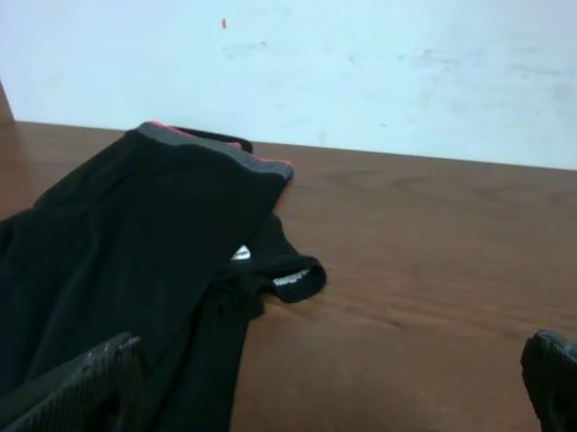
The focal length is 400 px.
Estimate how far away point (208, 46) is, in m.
0.556
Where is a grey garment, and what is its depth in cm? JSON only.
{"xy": [154, 131], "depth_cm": 53.2}
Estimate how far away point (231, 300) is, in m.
0.305
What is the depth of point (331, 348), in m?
0.298
